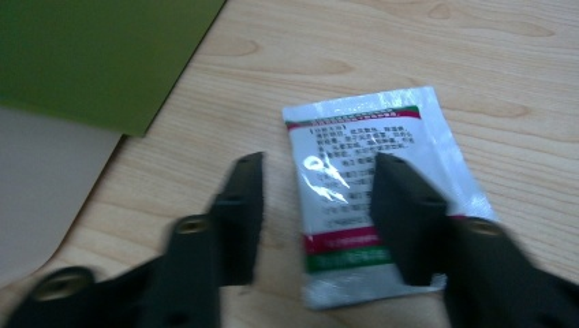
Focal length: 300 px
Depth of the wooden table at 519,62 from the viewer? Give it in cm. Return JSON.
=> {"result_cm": 14.8}
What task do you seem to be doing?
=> Picking up the small packet
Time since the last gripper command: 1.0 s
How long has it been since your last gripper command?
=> It has been 1.0 s since my last gripper command.
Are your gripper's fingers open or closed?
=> My gripper's fingers are open, with a gap between them.
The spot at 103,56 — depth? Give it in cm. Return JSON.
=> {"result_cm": 10.6}
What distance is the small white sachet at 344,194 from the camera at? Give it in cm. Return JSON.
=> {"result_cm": 11.2}
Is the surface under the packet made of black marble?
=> No, the surface is light-coloured with a wood grain.
